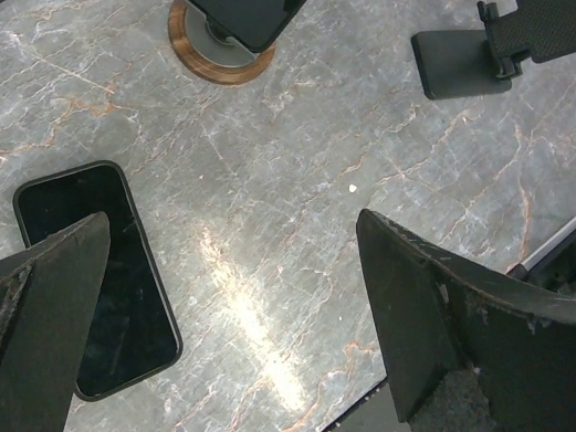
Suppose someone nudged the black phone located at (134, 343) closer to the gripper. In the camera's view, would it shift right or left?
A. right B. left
A. right
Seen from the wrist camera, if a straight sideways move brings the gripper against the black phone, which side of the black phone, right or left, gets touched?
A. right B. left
A. right
